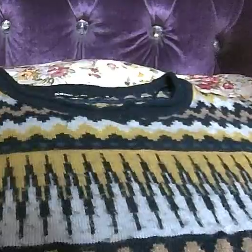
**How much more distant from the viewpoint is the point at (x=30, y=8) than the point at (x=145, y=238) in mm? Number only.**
260

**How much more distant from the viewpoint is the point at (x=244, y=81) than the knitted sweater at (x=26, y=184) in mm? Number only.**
256

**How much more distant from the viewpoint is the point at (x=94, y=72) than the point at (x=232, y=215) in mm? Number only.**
181

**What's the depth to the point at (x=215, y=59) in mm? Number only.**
465

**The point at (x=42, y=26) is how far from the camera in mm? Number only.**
424

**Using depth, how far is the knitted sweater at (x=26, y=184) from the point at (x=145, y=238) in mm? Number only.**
68

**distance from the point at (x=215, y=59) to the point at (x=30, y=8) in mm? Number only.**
242

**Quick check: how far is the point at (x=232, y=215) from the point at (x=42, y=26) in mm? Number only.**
331

